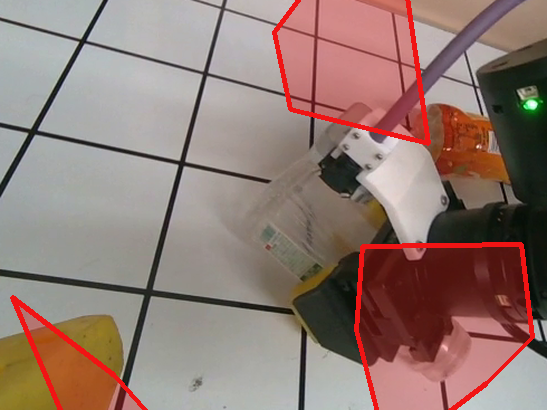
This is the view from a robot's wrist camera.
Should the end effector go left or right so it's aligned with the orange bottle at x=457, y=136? right
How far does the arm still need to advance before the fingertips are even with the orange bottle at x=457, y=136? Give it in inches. 11.0 in
